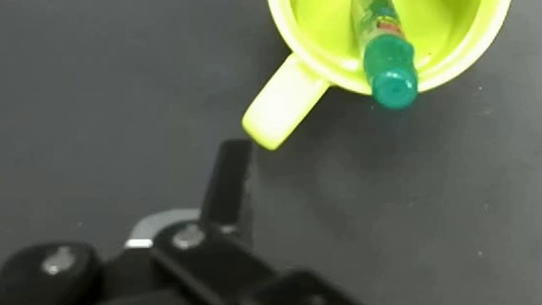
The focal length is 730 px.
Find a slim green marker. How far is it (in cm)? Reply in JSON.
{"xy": [383, 46], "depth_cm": 23.9}
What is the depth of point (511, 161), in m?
0.348
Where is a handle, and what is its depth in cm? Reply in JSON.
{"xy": [291, 92], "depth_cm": 26.8}
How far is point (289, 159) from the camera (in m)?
0.349
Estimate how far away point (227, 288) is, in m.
0.100
